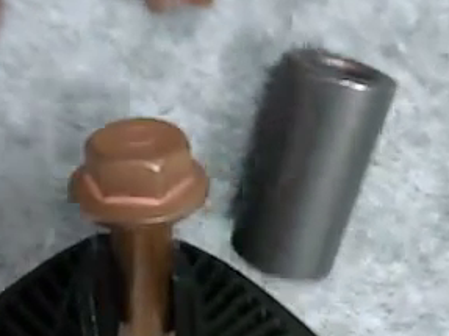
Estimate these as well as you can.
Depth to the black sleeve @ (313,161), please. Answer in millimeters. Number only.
110

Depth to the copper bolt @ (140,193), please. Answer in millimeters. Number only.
109

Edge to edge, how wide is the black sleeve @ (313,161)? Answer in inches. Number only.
0.8

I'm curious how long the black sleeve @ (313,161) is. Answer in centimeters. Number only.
3.8

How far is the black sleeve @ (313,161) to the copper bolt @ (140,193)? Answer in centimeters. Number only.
2.7

